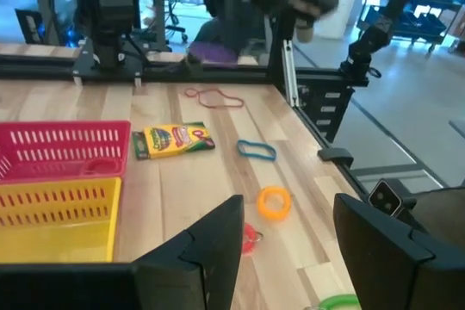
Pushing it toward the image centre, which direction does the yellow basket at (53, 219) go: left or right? right
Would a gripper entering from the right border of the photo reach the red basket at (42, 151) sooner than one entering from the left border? no
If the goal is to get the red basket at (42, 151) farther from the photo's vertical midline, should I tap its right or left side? right
